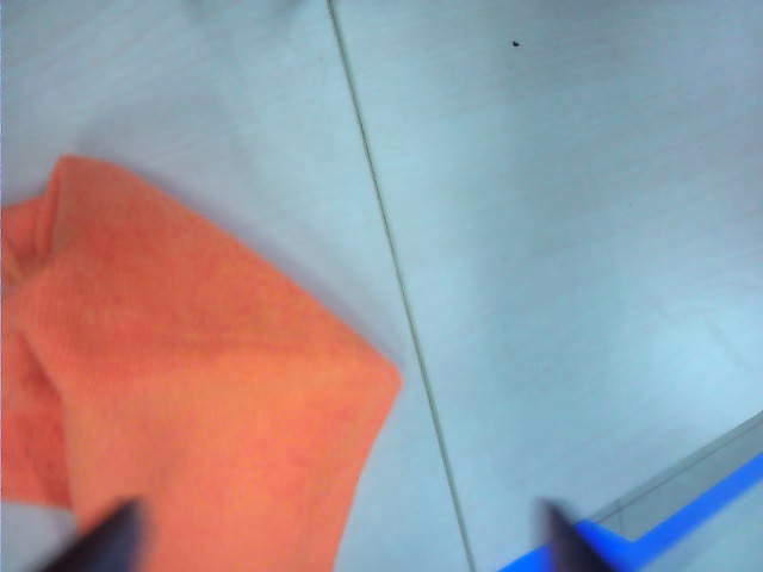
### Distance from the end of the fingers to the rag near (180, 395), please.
The straight-line distance between the gripper tips and the rag near (180, 395) is 16.0 centimetres.

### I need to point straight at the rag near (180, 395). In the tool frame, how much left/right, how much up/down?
In the gripper's own frame, pointing the fingers straight at the rag near (180, 395) calls for a shift of 8.2 centimetres to the left and 7.4 centimetres down.

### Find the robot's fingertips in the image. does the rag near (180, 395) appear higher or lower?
In the image, the rag near (180, 395) appears higher than the robot's fingertips.

